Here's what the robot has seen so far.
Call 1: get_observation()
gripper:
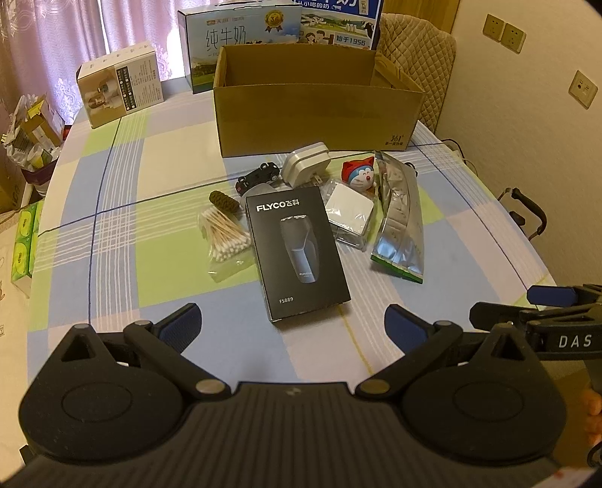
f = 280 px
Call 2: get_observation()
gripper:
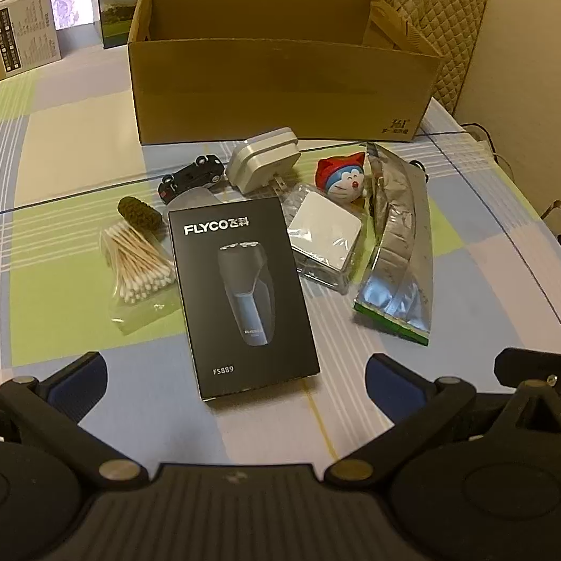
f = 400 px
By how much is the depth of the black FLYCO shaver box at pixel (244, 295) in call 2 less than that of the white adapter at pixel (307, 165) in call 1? 108 mm
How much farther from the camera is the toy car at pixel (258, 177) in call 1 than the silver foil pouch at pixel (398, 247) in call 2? 98 mm
